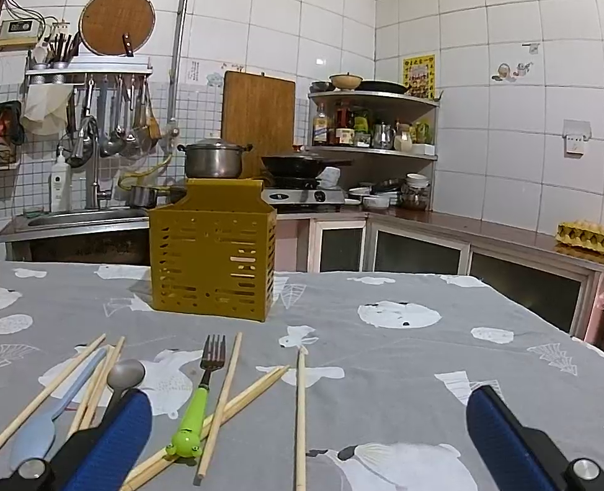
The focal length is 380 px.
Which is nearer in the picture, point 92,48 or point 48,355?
point 48,355

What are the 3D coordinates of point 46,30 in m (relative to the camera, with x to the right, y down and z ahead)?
(-1.143, -1.001, 1.236)

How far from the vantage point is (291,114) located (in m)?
2.081

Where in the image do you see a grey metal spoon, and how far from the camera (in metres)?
(124, 375), 0.290 metres

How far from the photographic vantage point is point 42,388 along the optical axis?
25.9 centimetres

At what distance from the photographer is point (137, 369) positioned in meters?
0.301

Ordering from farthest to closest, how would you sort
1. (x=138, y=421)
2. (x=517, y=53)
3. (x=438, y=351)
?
(x=517, y=53) → (x=438, y=351) → (x=138, y=421)

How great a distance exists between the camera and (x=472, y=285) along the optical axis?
0.640 m

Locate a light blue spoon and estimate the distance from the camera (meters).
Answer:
(48,421), 0.219 meters

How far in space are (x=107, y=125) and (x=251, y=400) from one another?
63.90 inches

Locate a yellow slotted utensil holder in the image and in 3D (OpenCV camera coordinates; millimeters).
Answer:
[213,259], at (-106, 16, 453)

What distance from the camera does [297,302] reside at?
0.519 meters

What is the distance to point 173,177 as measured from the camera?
1.769 meters

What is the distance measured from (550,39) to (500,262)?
1.225 m

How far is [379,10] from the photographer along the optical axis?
2291 millimetres

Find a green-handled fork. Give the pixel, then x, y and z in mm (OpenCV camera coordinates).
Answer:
[199,402], at (-77, 116, 261)

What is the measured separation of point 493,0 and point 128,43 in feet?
6.268

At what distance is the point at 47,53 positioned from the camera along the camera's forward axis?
124.6 centimetres

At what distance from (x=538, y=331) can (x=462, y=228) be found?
1096mm

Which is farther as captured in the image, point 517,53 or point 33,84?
point 517,53

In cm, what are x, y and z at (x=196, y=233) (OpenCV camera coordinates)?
(-12.6, -1.6, 44.8)
